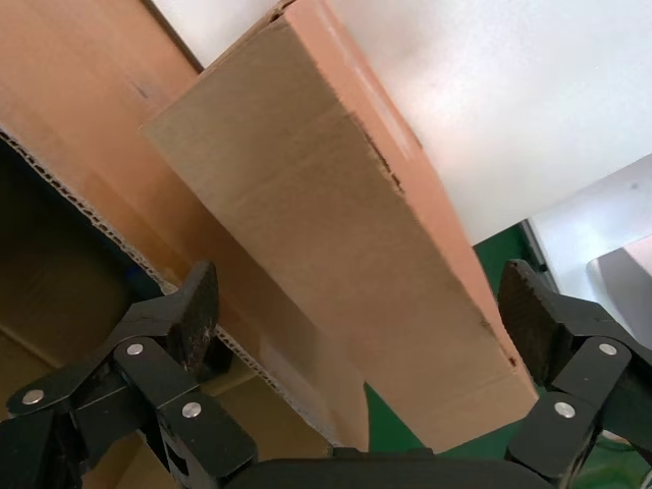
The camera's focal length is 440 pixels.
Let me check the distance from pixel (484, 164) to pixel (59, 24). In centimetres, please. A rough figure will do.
32cm

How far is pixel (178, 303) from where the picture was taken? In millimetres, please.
128mm

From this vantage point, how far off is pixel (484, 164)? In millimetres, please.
379mm

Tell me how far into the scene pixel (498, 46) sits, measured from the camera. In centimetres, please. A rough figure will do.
31cm

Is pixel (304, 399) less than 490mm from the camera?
yes

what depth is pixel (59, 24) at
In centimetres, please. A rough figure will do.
23cm

